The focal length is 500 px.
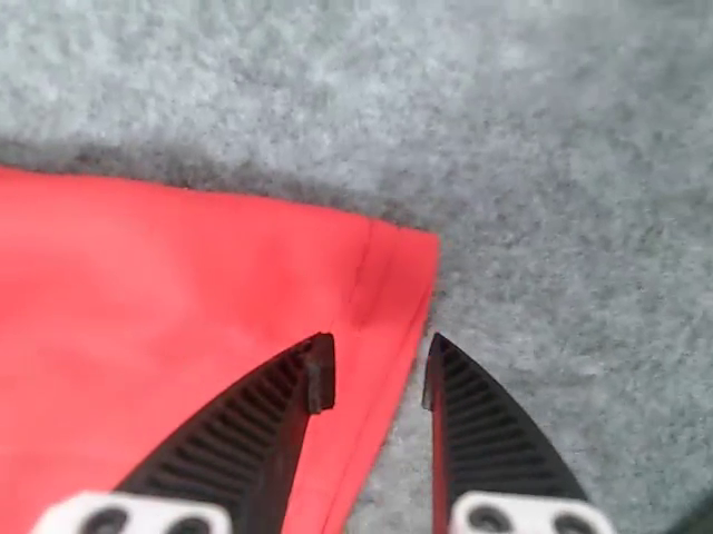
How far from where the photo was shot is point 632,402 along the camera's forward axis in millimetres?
154

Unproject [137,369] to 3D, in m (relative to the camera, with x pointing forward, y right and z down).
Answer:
(0.141, -0.065, 0.029)

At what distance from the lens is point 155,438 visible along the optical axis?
0.150 metres

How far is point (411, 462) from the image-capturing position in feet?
0.530

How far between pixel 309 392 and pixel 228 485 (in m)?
0.037

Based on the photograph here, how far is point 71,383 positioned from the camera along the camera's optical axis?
0.144 meters

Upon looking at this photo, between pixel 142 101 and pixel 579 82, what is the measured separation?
0.107m

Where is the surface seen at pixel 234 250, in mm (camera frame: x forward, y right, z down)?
(127, -34, -4)

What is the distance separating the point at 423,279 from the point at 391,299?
0.40 inches

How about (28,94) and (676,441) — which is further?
(676,441)

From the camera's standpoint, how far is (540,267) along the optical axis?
0.138 meters

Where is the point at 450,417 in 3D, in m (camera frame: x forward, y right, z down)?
(0.099, 0.016, 0.029)

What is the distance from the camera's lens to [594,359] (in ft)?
0.486

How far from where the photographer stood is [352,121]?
12.5cm

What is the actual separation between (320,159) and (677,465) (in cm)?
14.9

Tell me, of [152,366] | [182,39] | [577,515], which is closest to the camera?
[577,515]

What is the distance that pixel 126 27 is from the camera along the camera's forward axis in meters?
0.117

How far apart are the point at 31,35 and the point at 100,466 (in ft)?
0.397

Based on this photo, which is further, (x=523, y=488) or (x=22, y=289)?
(x=22, y=289)

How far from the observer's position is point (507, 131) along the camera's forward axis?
12.6cm

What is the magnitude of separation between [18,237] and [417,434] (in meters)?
0.124

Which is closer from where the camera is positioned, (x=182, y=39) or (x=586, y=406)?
(x=182, y=39)

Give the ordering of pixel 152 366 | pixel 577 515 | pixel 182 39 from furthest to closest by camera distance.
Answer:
pixel 152 366 > pixel 182 39 > pixel 577 515
